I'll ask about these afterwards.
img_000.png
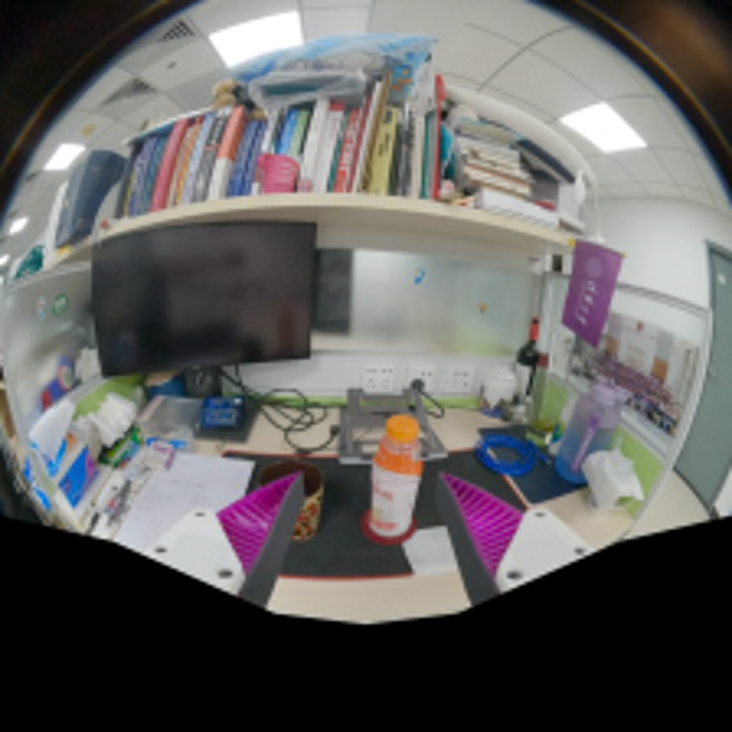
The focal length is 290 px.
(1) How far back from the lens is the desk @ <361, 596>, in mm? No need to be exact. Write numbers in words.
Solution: Two hundred seventy-five millimetres
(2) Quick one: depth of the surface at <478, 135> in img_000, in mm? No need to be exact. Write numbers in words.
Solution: Four hundred twenty-eight millimetres
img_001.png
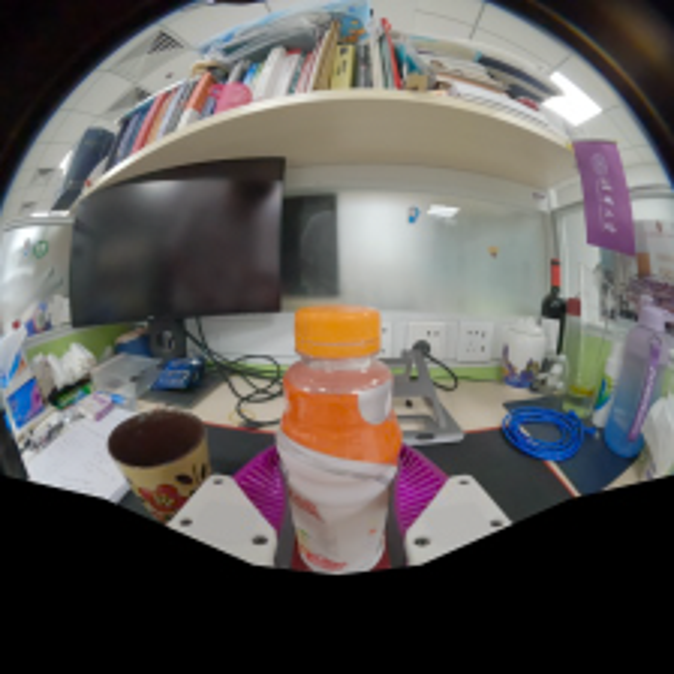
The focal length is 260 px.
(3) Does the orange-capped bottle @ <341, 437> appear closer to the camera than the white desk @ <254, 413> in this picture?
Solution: Yes
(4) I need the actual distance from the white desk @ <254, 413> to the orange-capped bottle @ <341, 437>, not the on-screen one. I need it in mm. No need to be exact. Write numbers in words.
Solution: Three hundred fifty-five millimetres
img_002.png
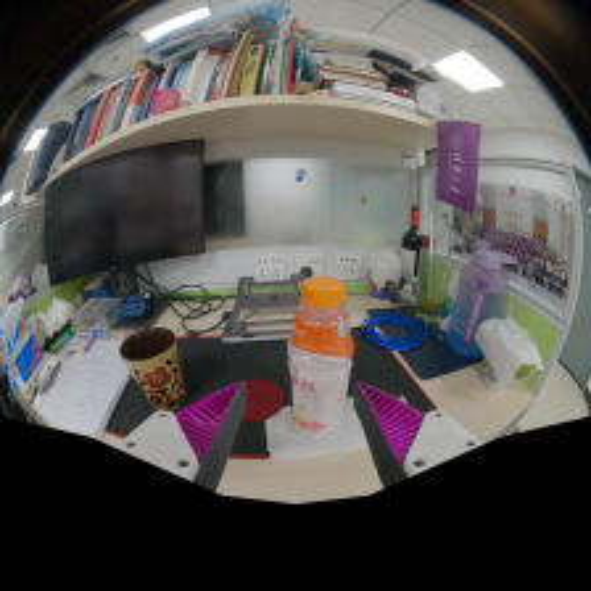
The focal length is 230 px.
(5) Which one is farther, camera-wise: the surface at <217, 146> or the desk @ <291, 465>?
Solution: The surface at <217, 146>
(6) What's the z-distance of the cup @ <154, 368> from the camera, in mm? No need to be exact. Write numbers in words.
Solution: Two hundred thirty-one millimetres
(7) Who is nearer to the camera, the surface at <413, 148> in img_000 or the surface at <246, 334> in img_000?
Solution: The surface at <413, 148> in img_000
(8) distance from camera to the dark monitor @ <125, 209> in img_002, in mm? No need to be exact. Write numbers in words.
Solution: Four hundred thirty-seven millimetres
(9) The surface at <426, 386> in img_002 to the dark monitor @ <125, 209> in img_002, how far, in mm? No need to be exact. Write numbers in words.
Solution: Seven hundred sixty-two millimetres
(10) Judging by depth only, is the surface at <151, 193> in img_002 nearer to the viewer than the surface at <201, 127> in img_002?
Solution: No
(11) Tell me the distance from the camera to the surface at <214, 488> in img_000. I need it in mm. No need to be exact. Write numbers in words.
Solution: Four hundred sixteen millimetres
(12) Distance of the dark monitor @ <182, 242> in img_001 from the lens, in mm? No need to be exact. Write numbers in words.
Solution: Four hundred twenty millimetres
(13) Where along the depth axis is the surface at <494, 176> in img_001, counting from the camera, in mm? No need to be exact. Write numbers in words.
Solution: Four hundred thirty-three millimetres
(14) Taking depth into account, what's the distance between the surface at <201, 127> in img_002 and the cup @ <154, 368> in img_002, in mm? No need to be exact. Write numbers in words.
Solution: Four hundred ninety-eight millimetres
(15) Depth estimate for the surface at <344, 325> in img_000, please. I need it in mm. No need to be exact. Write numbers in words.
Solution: Seven hundred twenty-five millimetres
